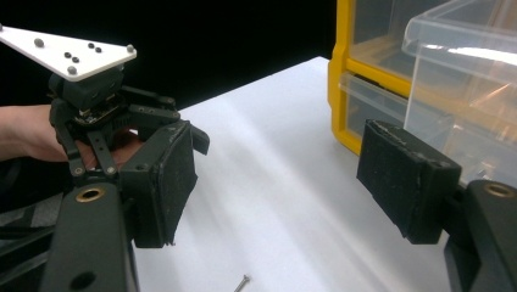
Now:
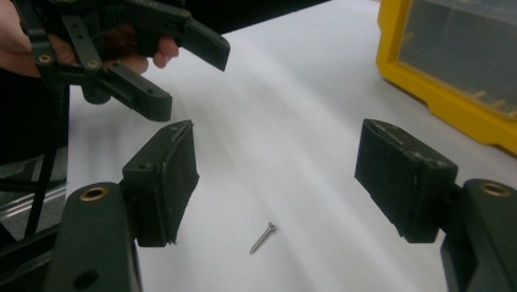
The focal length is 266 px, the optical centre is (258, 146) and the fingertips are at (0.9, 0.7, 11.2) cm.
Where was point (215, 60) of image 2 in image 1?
[199, 148]
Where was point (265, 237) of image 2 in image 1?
[241, 286]
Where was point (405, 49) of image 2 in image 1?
[352, 120]
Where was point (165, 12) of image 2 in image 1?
[160, 116]
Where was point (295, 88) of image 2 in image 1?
[268, 151]
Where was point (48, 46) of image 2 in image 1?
[80, 161]
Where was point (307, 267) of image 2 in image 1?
out of view
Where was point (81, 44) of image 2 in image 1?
[101, 152]
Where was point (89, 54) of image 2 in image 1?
[107, 160]
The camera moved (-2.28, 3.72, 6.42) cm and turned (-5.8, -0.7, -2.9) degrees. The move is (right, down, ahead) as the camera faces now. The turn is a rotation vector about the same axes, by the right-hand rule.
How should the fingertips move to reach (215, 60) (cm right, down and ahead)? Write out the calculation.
Same point in image 1: (199, 148)
Lens distortion: small
Without the rotation = (199, 148) rotated by (5.8, 0.7, 2.9) degrees = (203, 118)
Shift in y = 118 − 60 = 58 px
Pixels from centre = 118 − 146 = -28 px
Depth = (focal length × move down − pixels from centre × move ahead) ÷ shift = (266 × 3.72 − (-28) × 6.42) ÷ 58 = (989.52 − (-179.76)) ÷ 58 = 1169.28 ÷ 58 = 20.2 cm
Right of the camera = (x − centre x) × depth ÷ focal length = (215 − 258) × 20.2 ÷ 266 = -3.3 cm
Down from the camera = (y − centre y) × depth ÷ focal length = (60 − 146) × 20.2 ÷ 266 = -6.5 cm
From the fingertips = (right, down, depth) − fingertips = (-3.3, -6.5, 20.2) − (0.9, 0.7, 11.2) = (-4.2, -7.2, 9.0) cm
Would the fingertips close on that exact spot? no
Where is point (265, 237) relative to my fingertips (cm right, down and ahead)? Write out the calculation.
Same point in image 1: (241, 286)
Lens distortion: small
Without the rotation = (241, 286) rotated by (5.8, 0.7, 2.9) degrees = (239, 252)
Shift in x = 239 − 265 = -26 px
Pixels from centre = 239 − 258 = -19 px
Depth = (focal length × move right − pixels from centre × move ahead) ÷ shift = (266 × (-2.28) − (-19) × 6.42) ÷ (-26) = (-606.48 − (-121.98)) ÷ (-26) = -484.5 ÷ (-26) = 18.6 cm
Right of the camera = (x − centre x) × depth ÷ focal length = (265 − 258) × 18.6 ÷ 266 = 0.5 cm
Down from the camera = (y − centre y) × depth ÷ focal length = (237 − 146) × 18.6 ÷ 266 = 6.4 cm
From the fingertips = (right, down, depth) − fingertips = (0.5, 6.4, 18.6) − (0.9, 0.7, 11.2) = (-0.4, 5.7, 7.4) cm
Would the fingertips close on that exact spot? no
